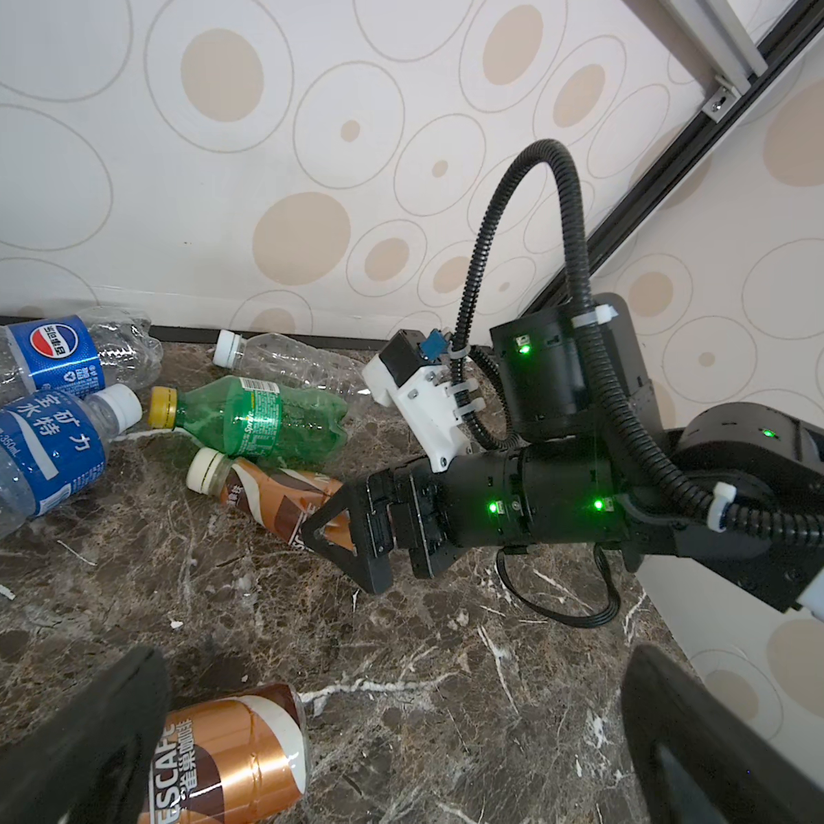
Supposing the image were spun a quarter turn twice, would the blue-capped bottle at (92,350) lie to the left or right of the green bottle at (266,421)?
right
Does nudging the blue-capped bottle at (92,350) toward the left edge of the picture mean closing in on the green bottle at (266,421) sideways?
no
